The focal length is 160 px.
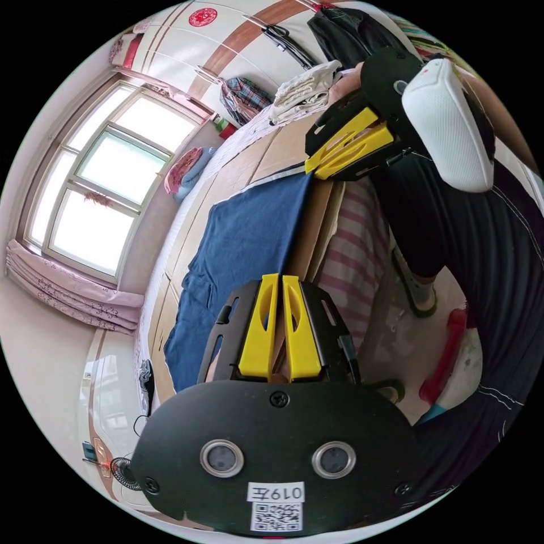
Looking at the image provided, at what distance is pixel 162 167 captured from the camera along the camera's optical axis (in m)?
2.444

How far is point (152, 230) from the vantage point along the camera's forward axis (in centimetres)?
248.9

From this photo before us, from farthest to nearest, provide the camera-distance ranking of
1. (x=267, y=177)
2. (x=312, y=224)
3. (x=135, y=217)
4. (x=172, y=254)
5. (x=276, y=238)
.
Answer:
(x=135, y=217) → (x=172, y=254) → (x=267, y=177) → (x=276, y=238) → (x=312, y=224)

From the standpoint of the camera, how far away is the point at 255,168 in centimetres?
57.6

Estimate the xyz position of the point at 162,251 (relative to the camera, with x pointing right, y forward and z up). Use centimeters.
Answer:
(-187.8, 229.0, 41.7)

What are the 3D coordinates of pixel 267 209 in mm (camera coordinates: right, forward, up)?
(-16, 374, 163)

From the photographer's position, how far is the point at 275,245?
0.318 meters

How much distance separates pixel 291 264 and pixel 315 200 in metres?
0.132

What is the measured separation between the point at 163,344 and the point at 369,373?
4.216 feet

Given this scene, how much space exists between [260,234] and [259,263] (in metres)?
0.076

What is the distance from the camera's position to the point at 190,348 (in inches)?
18.05

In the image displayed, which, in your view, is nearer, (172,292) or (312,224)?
(312,224)

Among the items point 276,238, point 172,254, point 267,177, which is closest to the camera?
point 276,238

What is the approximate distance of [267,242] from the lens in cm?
33.9

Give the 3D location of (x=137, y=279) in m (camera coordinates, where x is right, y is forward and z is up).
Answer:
(-2.646, 2.423, -0.058)

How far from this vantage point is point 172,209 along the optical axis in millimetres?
2653

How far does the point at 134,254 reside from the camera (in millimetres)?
2342

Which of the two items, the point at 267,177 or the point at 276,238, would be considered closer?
the point at 276,238

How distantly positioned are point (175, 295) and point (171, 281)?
247 mm

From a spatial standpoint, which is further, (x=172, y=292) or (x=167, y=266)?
(x=167, y=266)

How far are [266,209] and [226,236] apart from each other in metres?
0.173

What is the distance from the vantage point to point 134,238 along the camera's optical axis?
2294mm

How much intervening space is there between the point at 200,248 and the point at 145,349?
1696mm
